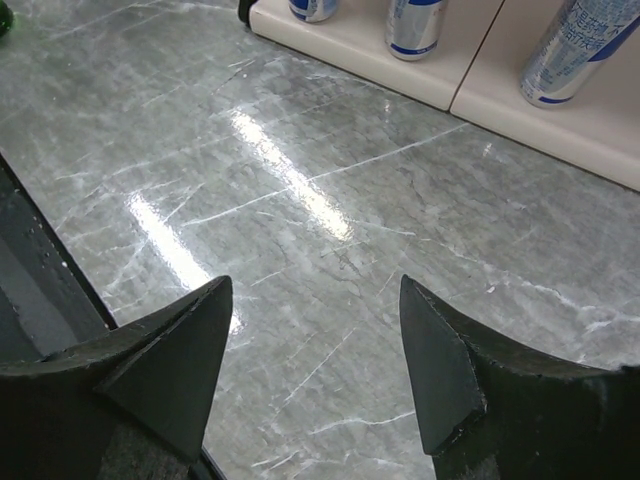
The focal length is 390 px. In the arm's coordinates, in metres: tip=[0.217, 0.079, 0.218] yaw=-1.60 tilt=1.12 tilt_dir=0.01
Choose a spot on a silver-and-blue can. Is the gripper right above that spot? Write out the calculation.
Silver-and-blue can: at (587, 30)
Where the gripper would land: (343, 316)
Offset right in the picture: about 0.178 m
Offset up in the picture: about 0.189 m
Picture right, in the arm's axes = (cos(yaw), sin(yaw)) = (cos(-1.60), sin(-1.60)) = (-0.029, -1.000)
Picture up, in the arm's axes = (-sin(yaw), cos(yaw)) = (1.000, -0.029)
Move = offset right * picture right + offset up * picture up = 0.178 * (-0.029, -1.000) + 0.189 * (1.000, -0.029) = (0.184, -0.183) m
New position = tip + move = (0.217, 0.079) + (0.184, -0.183) = (0.401, -0.104) m
Length of the move = sqrt(0.184^2 + (-0.183)^2) = 0.260 m
Lined up (within 0.02 m)? 0.260 >= 0.02, so no
